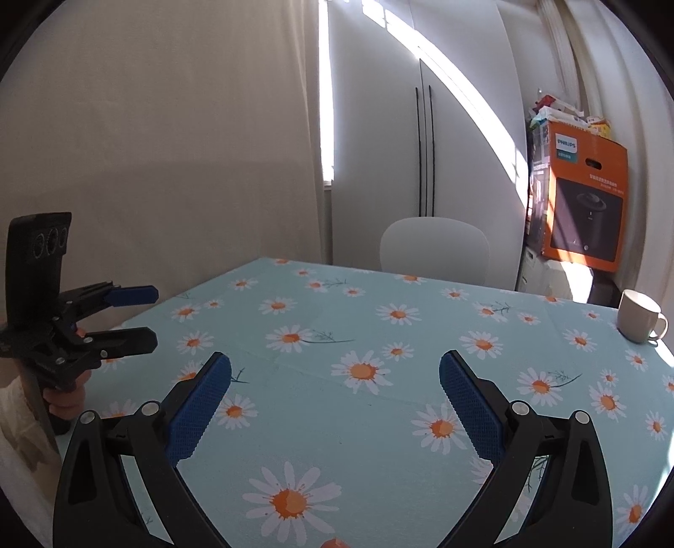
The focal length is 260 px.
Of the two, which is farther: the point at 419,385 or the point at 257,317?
the point at 257,317

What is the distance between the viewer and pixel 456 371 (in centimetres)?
8.9

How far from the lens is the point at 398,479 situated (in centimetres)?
13.9

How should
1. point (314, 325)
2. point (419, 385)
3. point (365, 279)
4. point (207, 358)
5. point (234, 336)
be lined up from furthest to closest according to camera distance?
point (365, 279) > point (314, 325) > point (234, 336) > point (207, 358) > point (419, 385)

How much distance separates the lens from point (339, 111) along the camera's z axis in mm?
1131

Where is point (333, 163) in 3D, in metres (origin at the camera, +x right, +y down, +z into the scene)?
(0.015, -0.614, 1.252)

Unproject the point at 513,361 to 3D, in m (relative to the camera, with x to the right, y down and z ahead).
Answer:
(0.214, 0.094, 0.239)

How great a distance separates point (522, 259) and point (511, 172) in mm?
415

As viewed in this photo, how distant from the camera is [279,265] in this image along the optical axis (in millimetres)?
597

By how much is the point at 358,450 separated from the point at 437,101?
4.242 feet

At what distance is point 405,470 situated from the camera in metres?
0.146

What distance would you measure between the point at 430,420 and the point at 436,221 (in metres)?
0.775

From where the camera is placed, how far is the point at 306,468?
0.153m

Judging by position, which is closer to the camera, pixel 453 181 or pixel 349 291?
pixel 349 291

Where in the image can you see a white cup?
(640, 316)

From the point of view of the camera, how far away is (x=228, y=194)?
1.767ft

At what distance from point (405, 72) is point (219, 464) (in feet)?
4.773

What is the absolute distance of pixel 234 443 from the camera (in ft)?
0.557
